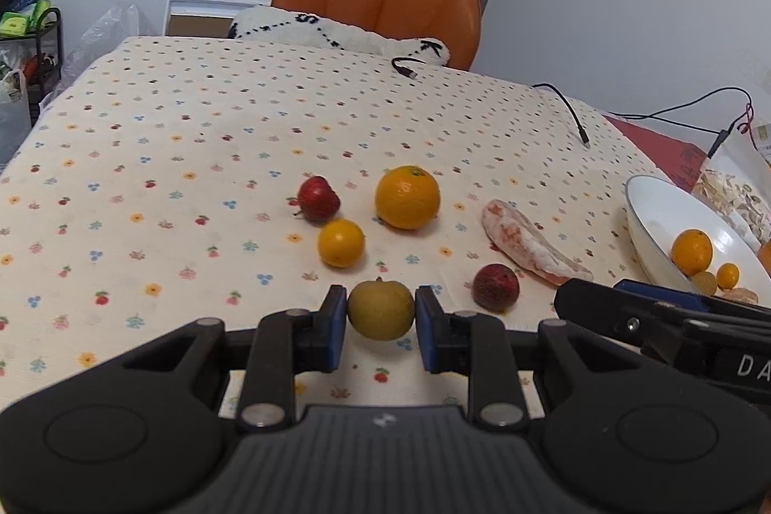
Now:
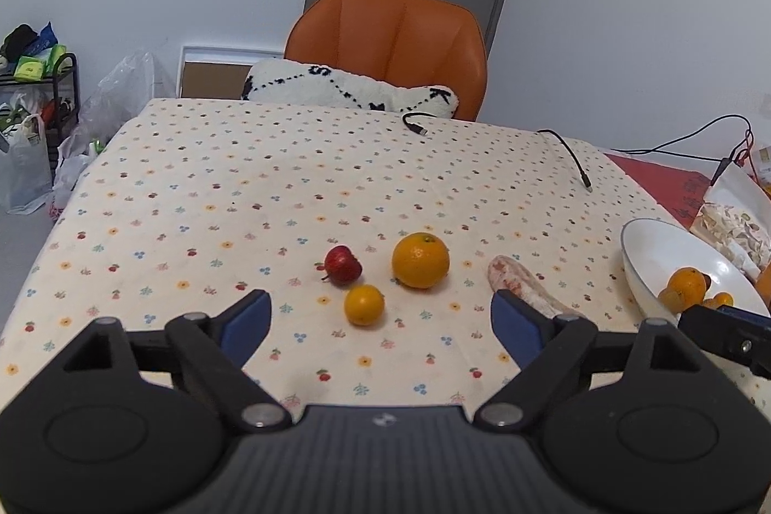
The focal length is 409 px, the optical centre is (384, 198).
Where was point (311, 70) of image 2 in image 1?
[298, 18]
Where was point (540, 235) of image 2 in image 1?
[537, 184]
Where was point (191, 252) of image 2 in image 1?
[149, 184]
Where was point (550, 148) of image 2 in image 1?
[545, 103]
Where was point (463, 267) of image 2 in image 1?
[454, 210]
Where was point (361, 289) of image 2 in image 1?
[338, 224]
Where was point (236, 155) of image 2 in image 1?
[211, 88]
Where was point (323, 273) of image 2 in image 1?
[296, 208]
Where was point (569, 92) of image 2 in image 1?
[563, 57]
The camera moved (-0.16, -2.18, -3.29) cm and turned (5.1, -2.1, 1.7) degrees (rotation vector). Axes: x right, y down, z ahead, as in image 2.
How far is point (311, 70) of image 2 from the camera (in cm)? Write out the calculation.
Match in image 1: (298, 18)
Lens distortion: too large to triangulate
Estimated depth: about 86.5 cm
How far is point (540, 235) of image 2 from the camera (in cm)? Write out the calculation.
Match in image 1: (537, 184)
Lens distortion: too large to triangulate
Estimated depth: about 37.2 cm
